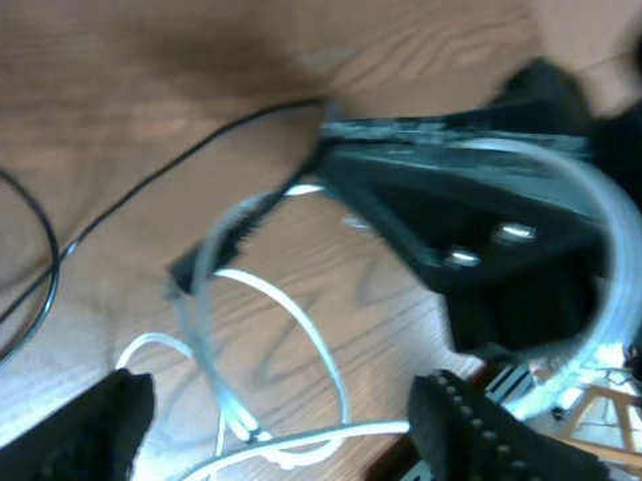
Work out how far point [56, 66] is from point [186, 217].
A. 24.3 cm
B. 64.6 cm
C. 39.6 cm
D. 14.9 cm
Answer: D.
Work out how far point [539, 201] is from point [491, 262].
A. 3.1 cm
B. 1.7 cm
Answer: A.
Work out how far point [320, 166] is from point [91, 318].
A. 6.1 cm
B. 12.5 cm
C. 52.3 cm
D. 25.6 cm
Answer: D.
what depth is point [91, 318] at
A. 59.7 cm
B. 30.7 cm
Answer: B.
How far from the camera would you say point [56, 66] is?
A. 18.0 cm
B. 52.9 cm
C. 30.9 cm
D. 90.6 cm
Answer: C.
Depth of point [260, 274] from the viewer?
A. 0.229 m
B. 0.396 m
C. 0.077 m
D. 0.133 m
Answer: B.
